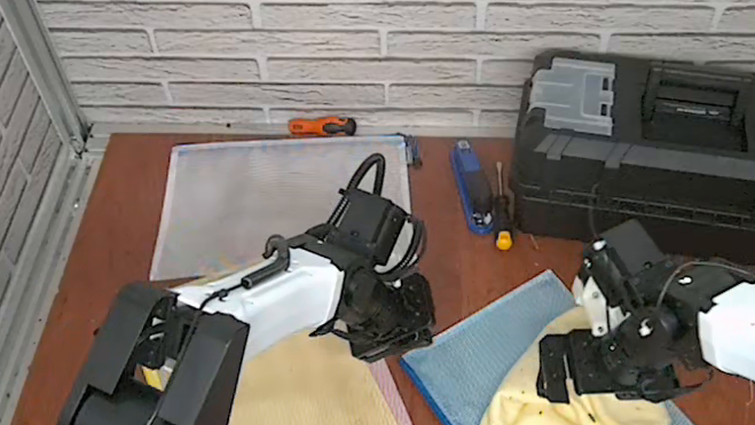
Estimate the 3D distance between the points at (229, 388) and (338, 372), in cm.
43.5
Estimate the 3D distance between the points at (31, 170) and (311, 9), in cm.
45.3
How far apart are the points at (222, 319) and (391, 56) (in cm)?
67.6
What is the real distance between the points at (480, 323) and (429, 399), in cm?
12.2
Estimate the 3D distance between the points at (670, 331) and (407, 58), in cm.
64.6
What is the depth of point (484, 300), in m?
1.046
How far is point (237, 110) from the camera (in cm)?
124.4
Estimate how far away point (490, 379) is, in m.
0.970
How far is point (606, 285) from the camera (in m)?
0.750
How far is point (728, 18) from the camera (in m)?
1.126
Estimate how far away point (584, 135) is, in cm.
98.6
